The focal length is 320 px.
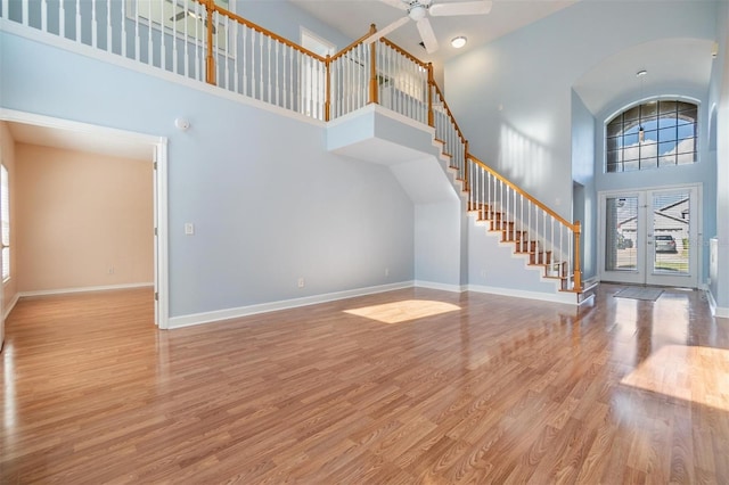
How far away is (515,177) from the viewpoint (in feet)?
22.3

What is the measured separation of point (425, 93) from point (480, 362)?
475 centimetres

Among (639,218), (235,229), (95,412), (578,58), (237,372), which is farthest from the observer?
(639,218)

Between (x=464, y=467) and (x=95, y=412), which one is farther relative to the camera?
(x=95, y=412)

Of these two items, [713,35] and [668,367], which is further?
[713,35]

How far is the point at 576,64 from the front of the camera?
19.8ft

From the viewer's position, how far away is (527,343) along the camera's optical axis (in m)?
3.23

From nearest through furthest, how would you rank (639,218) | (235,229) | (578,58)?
(235,229), (578,58), (639,218)

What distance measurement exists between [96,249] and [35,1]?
4014 mm

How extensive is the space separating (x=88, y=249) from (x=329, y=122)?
5195 millimetres

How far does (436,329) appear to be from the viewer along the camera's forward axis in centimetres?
368

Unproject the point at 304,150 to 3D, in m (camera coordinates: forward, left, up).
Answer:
(4.90, 0.90, 1.38)

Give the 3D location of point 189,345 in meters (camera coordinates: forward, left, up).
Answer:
(3.15, 1.70, -1.00)

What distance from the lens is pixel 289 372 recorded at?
2.54m

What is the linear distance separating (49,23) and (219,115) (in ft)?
7.63

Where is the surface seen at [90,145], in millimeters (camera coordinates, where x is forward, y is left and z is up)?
(5371, 4535, 1612)

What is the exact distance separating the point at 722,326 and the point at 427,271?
4.06 m

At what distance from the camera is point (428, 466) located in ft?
4.92

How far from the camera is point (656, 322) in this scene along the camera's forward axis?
13.2 ft

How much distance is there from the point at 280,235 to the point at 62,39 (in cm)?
293

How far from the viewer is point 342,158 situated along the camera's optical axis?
543 cm

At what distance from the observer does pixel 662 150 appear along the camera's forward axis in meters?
7.09

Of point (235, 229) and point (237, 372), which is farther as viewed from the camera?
point (235, 229)
